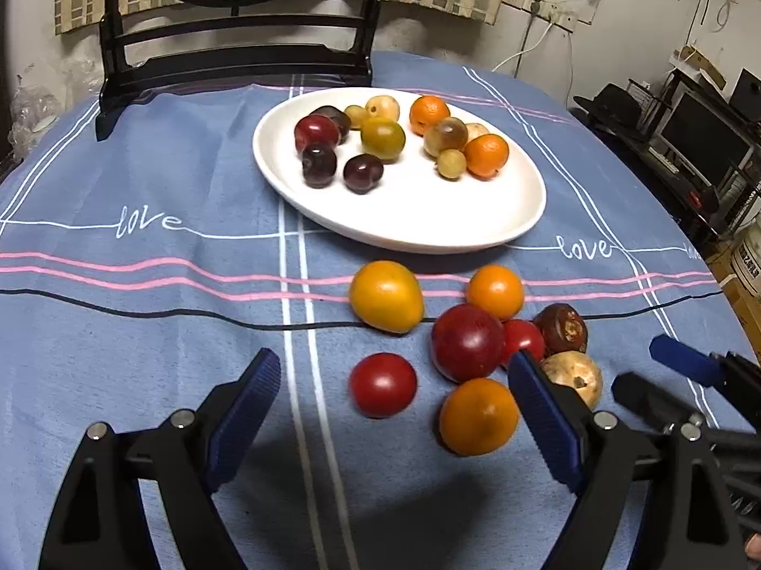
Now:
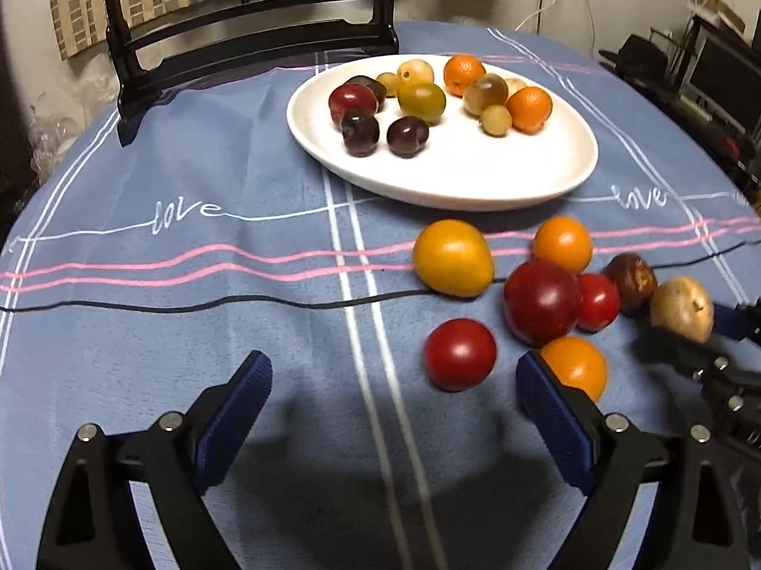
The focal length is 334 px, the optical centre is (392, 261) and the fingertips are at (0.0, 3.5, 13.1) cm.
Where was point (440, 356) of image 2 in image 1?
[364, 385]
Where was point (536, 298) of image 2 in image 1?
[460, 340]
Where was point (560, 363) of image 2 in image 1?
[475, 402]
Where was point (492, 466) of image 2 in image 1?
[408, 489]
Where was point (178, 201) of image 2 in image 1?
[142, 209]
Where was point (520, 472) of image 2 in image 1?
[437, 497]
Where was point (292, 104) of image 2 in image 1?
[260, 127]
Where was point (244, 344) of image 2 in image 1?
[190, 355]
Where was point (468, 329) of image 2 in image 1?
[393, 364]
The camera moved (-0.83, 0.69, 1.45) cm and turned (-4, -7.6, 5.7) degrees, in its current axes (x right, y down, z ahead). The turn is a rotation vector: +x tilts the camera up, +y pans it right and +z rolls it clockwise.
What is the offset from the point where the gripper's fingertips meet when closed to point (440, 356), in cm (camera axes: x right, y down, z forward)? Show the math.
Match in image 1: (364, 385)
Lens distortion: too large to triangulate
Depth ≈ 13.1 cm
Right of the camera ≈ 2.0 cm
Down from the camera ≈ 3.9 cm
Offset = (right, down, depth) - fingertips = (2.0, 3.9, 13.1) - (0.0, 3.5, 13.1) = (2.0, 0.4, 0.0) cm
Between the fingers? maybe
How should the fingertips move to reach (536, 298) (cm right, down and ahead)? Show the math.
Match in image 1: (460, 340)
Lens distortion: too large to triangulate
Depth ≈ 13.6 cm
Right of the camera ≈ 6.3 cm
Down from the camera ≈ 1.6 cm
Offset = (right, down, depth) - fingertips = (6.3, 1.6, 13.6) - (0.0, 3.5, 13.1) = (6.3, -1.9, 0.5) cm
Between the fingers? no
